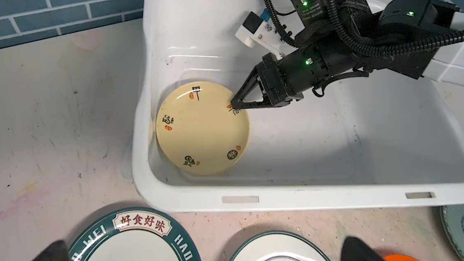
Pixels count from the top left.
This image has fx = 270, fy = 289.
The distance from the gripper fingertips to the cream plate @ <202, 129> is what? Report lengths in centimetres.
36.4 cm, roughly.

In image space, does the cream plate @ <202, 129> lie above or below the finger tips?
In the photo, the cream plate @ <202, 129> is above the finger tips.

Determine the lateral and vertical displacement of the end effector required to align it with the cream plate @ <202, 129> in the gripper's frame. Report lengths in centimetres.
To center the cream plate @ <202, 129> on the tool axis, the gripper moves 0.3 cm to the right and 17.1 cm down.

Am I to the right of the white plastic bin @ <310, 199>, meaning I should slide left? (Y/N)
N

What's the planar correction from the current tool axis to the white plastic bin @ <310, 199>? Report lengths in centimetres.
Move the gripper 11.5 cm to the right and 13.4 cm down.

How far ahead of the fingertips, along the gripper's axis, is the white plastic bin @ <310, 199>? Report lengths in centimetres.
Around 14.7 cm to go.

